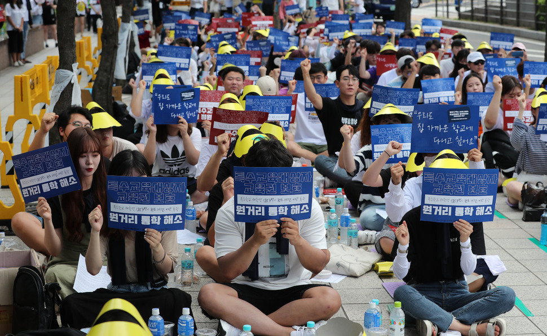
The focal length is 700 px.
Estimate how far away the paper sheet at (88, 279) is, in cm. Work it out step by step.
Edge pixels: (74, 280), (111, 281)
Physical size ≈ 27.7 cm
Size in pixels = sqrt((111 - 74)^2 + (281 - 280)^2) = 37 px
Depth = focal length * physical size / size in pixels = 700 * 27.7 / 37 = 524.1 cm
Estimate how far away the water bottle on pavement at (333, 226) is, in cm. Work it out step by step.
Edge pixels: (332, 208), (332, 243)
Physical size ≈ 37.7 cm
Size in pixels = 243 - 208 = 35 px
Depth = focal length * physical size / size in pixels = 700 * 37.7 / 35 = 754.0 cm
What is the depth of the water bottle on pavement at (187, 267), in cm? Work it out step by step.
Edge pixels: (187, 247), (187, 287)
Physical size ≈ 36.4 cm
Size in pixels = 287 - 247 = 40 px
Depth = focal length * physical size / size in pixels = 700 * 36.4 / 40 = 637.0 cm
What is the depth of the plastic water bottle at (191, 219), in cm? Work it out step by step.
Edge pixels: (191, 200), (191, 231)
Physical size ≈ 34.4 cm
Size in pixels = 231 - 200 = 31 px
Depth = focal length * physical size / size in pixels = 700 * 34.4 / 31 = 776.8 cm
